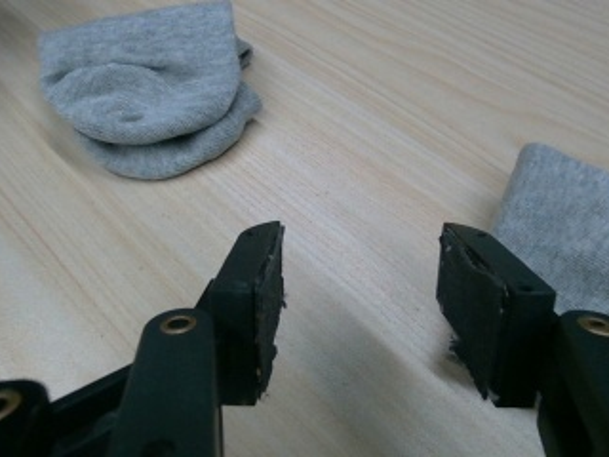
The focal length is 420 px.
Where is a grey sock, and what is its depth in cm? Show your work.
Pixel: (158, 160)
Edges: (100, 162), (252, 117)
Apparent size = √((252 - 100)² + (162 - 117)²) = 159 px
Real size ≈ 6.0 cm
Depth = focal length × real size / apparent size = 420 × 6.0 / 159 = 15.8 cm
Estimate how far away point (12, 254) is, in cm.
13.8
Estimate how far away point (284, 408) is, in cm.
11.7
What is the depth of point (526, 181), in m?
0.133
